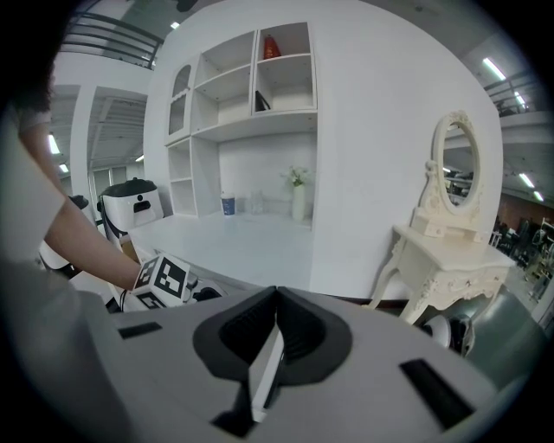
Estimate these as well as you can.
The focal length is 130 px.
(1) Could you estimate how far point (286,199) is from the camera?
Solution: Roughly 81.5cm
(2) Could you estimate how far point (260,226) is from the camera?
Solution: Roughly 62.5cm
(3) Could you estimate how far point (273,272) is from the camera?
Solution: Roughly 31.7cm
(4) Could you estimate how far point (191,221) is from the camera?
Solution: Roughly 67.3cm
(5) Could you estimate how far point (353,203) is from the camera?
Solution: Roughly 70.4cm
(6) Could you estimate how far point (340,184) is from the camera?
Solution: Roughly 69.1cm
